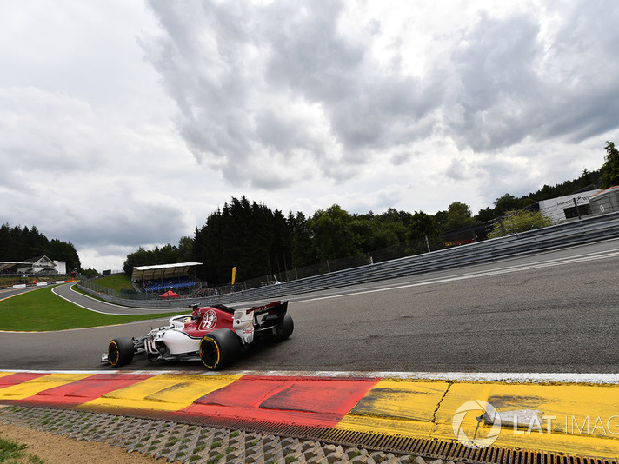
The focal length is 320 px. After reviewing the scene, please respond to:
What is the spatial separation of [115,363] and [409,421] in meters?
6.93

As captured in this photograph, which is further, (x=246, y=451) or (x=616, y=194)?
(x=616, y=194)

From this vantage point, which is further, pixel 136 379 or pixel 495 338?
pixel 136 379

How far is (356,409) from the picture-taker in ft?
9.76

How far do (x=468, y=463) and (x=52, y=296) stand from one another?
173 ft

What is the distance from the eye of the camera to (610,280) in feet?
19.5

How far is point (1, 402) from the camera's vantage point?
5851 millimetres

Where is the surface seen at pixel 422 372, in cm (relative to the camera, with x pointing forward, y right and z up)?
(363, 129, -160)

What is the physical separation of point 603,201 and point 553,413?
96.6ft

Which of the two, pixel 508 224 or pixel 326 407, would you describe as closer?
pixel 326 407

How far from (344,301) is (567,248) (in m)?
10.7

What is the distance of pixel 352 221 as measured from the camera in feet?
170

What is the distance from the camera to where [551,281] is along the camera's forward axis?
6928 millimetres

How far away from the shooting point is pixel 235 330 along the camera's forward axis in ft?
19.1

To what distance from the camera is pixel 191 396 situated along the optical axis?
14.2 feet

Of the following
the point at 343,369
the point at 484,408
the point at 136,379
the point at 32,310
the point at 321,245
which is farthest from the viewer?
the point at 321,245

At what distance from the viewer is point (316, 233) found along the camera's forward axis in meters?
50.9

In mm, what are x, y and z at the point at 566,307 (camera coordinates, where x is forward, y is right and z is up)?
(4937, 4003, -1177)

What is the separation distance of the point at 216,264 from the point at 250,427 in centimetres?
5813

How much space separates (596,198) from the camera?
2502 cm

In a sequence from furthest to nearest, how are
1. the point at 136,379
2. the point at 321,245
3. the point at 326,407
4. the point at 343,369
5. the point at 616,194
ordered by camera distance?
the point at 321,245 → the point at 616,194 → the point at 136,379 → the point at 343,369 → the point at 326,407

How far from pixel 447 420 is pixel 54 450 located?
151 inches

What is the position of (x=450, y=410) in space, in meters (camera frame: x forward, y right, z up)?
(2.63, 1.16, -1.47)
